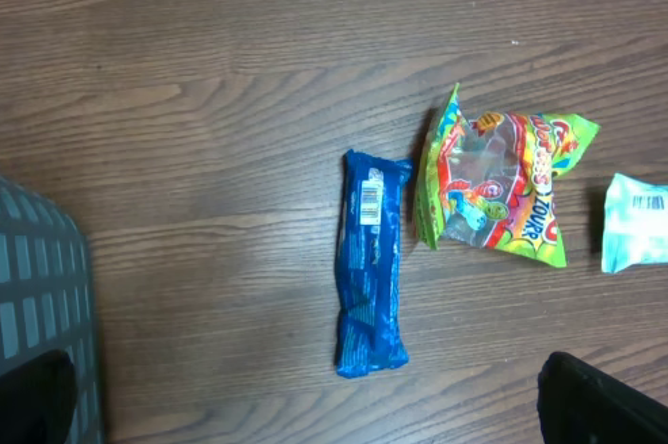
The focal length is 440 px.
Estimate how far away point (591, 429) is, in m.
0.078
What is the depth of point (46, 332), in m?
0.258
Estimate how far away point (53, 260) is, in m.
0.285
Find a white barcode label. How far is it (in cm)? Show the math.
Position in the image: (370, 186)
Endpoints: (370, 225), (372, 180)
Size in pixels = √((372 - 370)² + (225 - 180)²) = 45 px
Physical size ≈ 3.7 cm
Distance = focal length × physical size / size in pixels = 440 × 3.7 / 45 = 36.2 cm
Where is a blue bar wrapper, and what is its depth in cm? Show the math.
Position in the image: (370, 349)
Endpoints: (371, 370), (374, 158)
Size in pixels = √((374 - 371)² + (370 - 158)²) = 212 px
Physical size ≈ 17.6 cm
Distance = focal length × physical size / size in pixels = 440 × 17.6 / 212 = 36.5 cm
